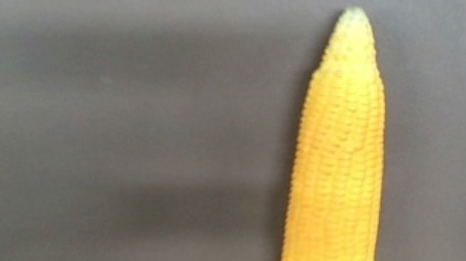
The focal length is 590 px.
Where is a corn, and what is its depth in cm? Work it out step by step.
Position in the image: (336, 177)
Edges: (290, 192), (380, 204)
Apparent size = sqrt((380 - 290)^2 + (204 - 192)^2) = 91 px
Physical size: about 4.4 cm
Distance from the camera = focal length * physical size / apparent size = 590 * 4.4 / 91 = 28.5 cm
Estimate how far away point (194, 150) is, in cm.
32.5
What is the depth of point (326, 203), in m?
0.28
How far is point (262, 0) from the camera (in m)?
0.31
